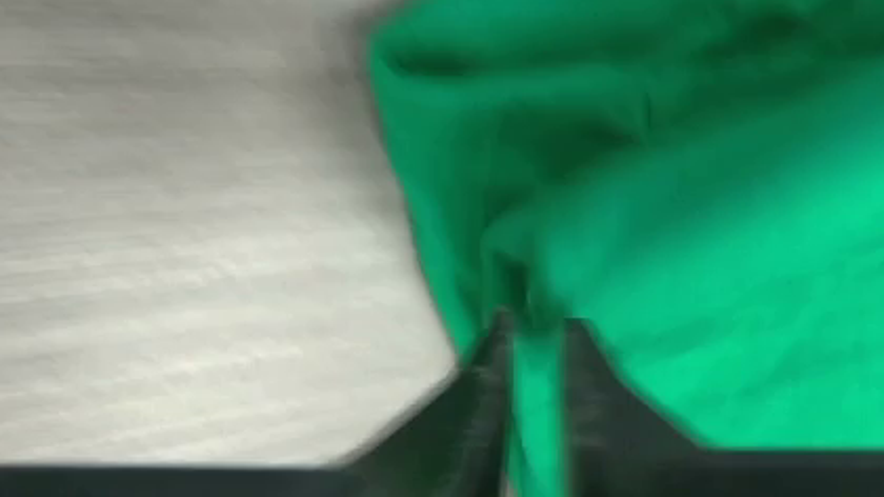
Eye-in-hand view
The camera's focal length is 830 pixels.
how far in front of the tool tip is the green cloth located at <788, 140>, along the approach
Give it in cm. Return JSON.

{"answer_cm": 5.3}

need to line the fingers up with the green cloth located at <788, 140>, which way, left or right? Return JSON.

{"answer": "right"}

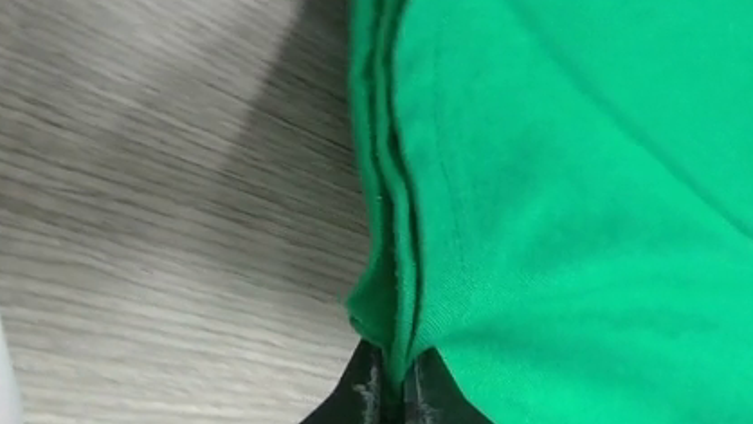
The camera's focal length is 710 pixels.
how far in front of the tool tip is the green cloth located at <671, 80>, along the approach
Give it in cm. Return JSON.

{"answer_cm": 12.1}

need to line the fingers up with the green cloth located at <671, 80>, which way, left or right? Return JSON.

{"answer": "right"}

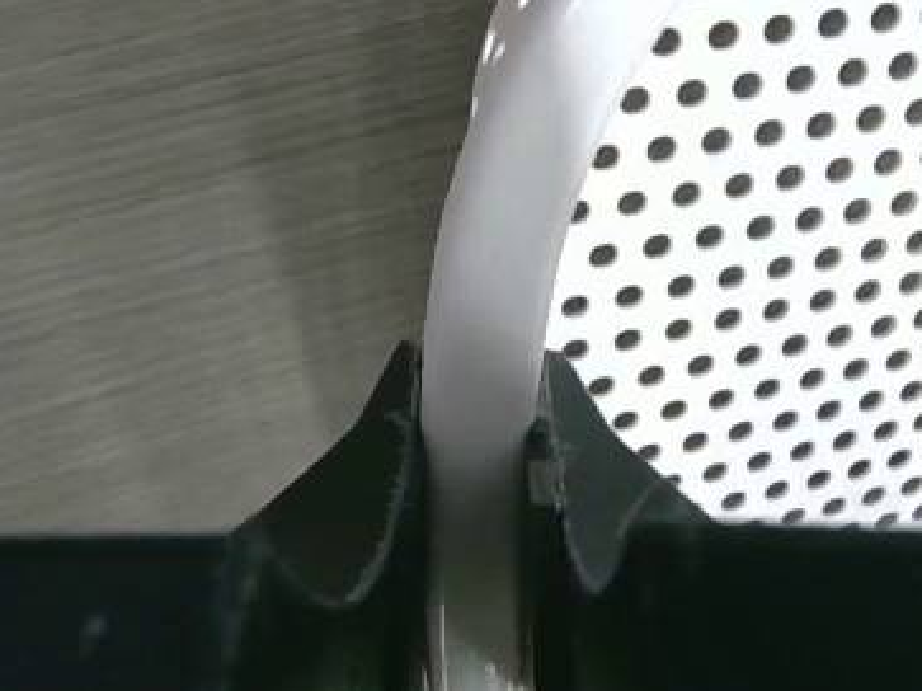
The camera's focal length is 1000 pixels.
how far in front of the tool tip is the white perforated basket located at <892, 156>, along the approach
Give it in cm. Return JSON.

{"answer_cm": 5.5}

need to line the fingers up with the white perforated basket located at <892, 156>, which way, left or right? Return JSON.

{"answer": "right"}

